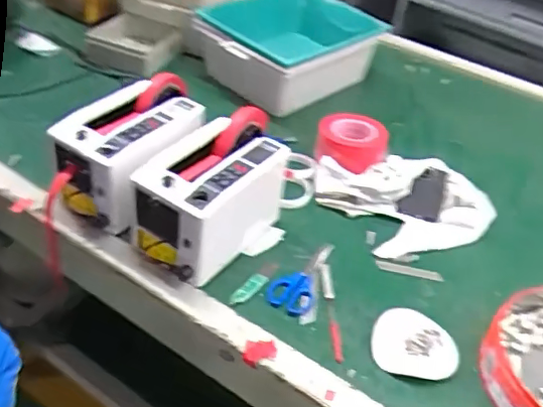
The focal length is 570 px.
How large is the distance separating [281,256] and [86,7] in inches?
36.68

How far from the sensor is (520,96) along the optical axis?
56.50 inches

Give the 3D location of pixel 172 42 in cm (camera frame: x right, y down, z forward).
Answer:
(-24.2, -39.4, 139.7)

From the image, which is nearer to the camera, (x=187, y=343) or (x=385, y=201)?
(x=187, y=343)

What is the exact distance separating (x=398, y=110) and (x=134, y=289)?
102.0cm

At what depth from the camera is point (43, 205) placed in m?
0.93

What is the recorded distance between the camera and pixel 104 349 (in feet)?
4.67

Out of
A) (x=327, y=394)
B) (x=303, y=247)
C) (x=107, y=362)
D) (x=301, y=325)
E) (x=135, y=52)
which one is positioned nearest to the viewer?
(x=327, y=394)

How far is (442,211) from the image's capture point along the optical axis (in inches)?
40.15

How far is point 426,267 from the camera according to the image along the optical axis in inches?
36.89

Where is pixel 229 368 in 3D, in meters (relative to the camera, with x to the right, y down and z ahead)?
(-0.059, 0.229, 0.793)

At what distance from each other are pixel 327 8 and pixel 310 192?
0.64 metres

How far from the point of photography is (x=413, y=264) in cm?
93.9

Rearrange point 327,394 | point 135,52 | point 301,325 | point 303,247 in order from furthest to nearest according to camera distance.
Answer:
point 135,52 > point 303,247 > point 301,325 > point 327,394

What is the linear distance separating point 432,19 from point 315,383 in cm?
173.0

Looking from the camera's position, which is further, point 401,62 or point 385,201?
point 401,62

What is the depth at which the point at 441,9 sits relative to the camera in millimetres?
1960

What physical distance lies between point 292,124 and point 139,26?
47.7 cm

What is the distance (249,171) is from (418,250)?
32.9 cm

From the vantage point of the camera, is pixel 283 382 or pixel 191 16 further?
pixel 191 16

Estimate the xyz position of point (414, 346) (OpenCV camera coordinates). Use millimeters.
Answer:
(201, 201, 801)

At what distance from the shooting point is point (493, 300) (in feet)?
2.76

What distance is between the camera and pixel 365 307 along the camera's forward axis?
2.835 ft
